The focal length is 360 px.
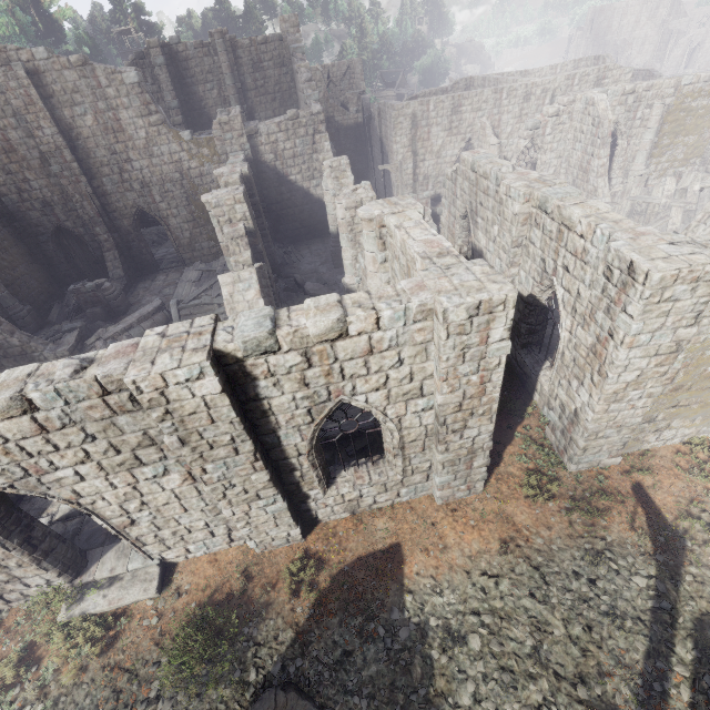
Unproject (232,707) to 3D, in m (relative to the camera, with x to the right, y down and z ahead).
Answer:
(-2.44, 7.00, 7.05)

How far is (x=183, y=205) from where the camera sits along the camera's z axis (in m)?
22.2

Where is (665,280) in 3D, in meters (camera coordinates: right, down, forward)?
(5.31, -1.28, 6.07)

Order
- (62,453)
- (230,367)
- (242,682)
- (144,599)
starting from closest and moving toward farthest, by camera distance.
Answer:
(230,367) < (62,453) < (242,682) < (144,599)

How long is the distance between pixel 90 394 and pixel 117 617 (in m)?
6.61

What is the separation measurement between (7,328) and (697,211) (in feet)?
107

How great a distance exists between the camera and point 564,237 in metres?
8.82

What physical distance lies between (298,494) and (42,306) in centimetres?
2285

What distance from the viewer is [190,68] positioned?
25.4 meters

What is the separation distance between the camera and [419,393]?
23.8ft

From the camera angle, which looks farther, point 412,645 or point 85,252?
point 85,252

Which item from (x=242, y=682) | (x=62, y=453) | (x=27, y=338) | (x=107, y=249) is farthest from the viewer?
(x=107, y=249)

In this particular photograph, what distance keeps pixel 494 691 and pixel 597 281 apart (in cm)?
825

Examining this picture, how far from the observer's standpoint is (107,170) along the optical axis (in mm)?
20344

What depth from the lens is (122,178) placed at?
68.0ft

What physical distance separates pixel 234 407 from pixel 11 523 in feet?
20.2

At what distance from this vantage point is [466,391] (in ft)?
22.8

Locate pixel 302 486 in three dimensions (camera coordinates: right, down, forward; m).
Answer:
(-1.26, 3.15, 8.50)

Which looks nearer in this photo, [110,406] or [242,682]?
[110,406]

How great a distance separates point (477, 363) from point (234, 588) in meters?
7.98

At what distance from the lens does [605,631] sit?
708cm

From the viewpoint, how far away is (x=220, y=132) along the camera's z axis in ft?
66.2

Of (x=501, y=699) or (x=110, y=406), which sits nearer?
(x=110, y=406)
